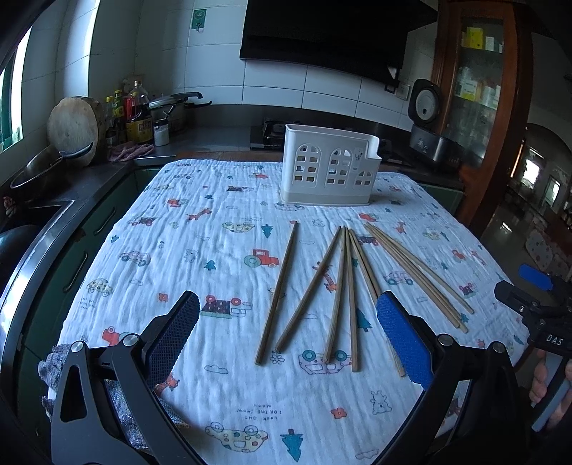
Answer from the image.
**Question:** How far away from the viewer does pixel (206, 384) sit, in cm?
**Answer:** Roughly 15.2 centimetres.

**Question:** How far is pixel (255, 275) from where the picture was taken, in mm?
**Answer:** 268 millimetres from the camera.

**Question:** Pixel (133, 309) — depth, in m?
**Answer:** The camera is 0.194 metres from pixel (133, 309).

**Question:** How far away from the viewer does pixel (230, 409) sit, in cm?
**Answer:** It's 13.7 centimetres away.

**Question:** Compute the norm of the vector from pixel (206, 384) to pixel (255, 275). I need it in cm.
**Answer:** I'd say 14.5 centimetres.

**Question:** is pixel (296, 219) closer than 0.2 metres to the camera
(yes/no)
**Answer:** no

